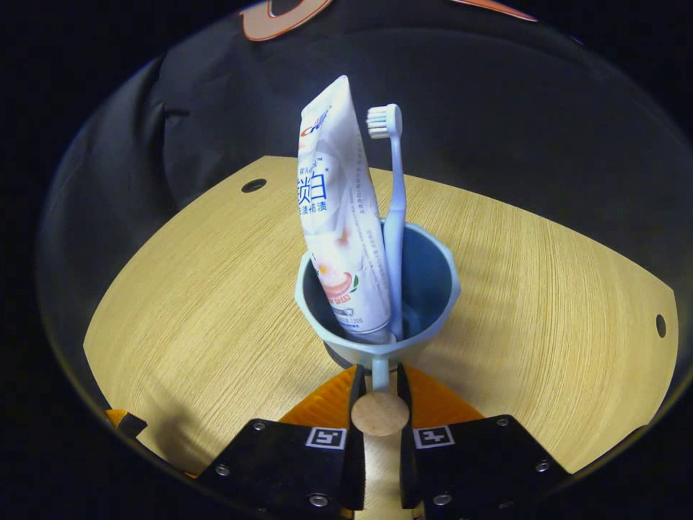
> is the toothbrush at (x=395, y=217) closer than 200 millimetres to the camera
Answer yes or no.
yes
> Which sits further from the lens, the round wooden knob at (x=380, y=414) or the surface at (x=396, y=133)? Reply in plain English.
Measured from the camera, the farther of the surface at (x=396, y=133) and the round wooden knob at (x=380, y=414) is the surface at (x=396, y=133).
> Distance of the surface at (x=417, y=404) from the lens? Measure in millimeters. Reply in plain English.
The surface at (x=417, y=404) sits 80 millimetres from the camera.
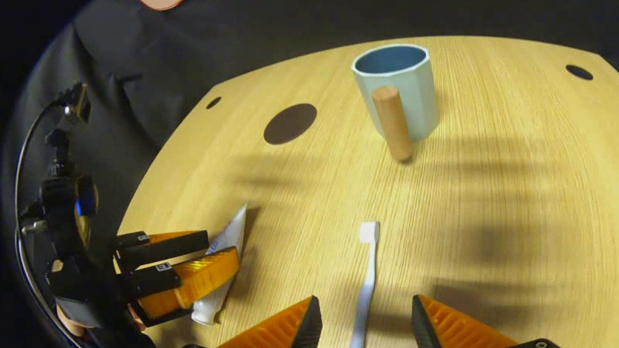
> is the toothpaste at (x=211, y=306) closer than 460 millimetres to the camera
Answer yes or no.
yes
> Which sits further from the lens, the surface at (x=292, y=160) or the surface at (x=263, y=134)? Reply in plain English.
Measured from the camera, the farther of the surface at (x=263, y=134) and the surface at (x=292, y=160) is the surface at (x=263, y=134).
> Distance of the surface at (x=311, y=136) from the lens? Measure in millimeters. Reply in plain English.
The surface at (x=311, y=136) sits 328 millimetres from the camera.
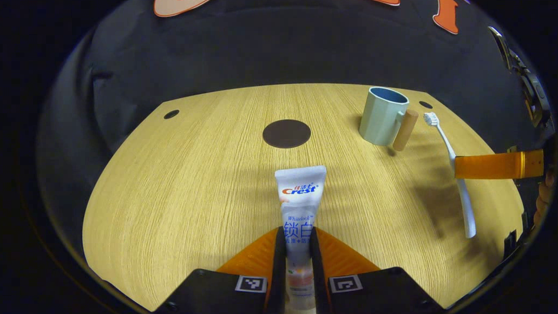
> is the white toothpaste tube at (x=300, y=201) closer than 90 millimetres to the camera
Answer yes or no.
no
> Which sits further from the lens, the surface at (x=206, y=47) or the surface at (x=201, y=135)? Reply in plain English.
Measured from the camera, the farther of the surface at (x=201, y=135) and the surface at (x=206, y=47) is the surface at (x=206, y=47).
> Distance of the surface at (x=253, y=112) from the lens? Measure in millimeters. Reply in plain English.
The surface at (x=253, y=112) sits 418 millimetres from the camera.
